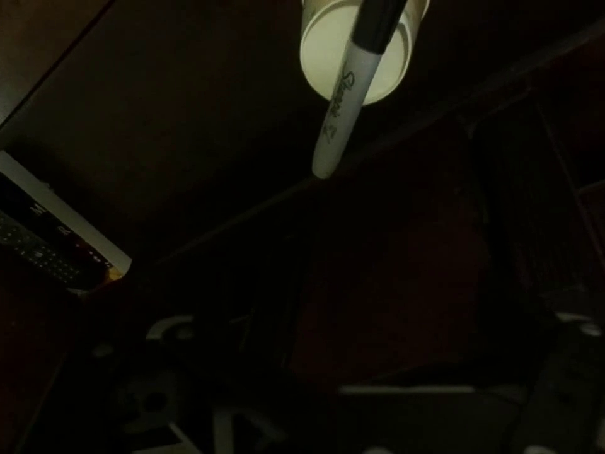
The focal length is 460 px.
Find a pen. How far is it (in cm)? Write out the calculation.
Position in the image: (345, 101)
Endpoints: (337, 79), (367, 91)
Apparent span = √((367 − 337)² + (91 − 79)²) = 32 px
Physical span ≈ 1.8 cm
Distance = focal length × physical span ÷ apparent span = 460 × 1.8 ÷ 32 = 25.9 cm
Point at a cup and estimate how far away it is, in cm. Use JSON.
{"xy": [321, 57], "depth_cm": 26.5}
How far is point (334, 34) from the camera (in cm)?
25.6
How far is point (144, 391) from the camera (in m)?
0.112
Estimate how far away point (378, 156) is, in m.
0.405
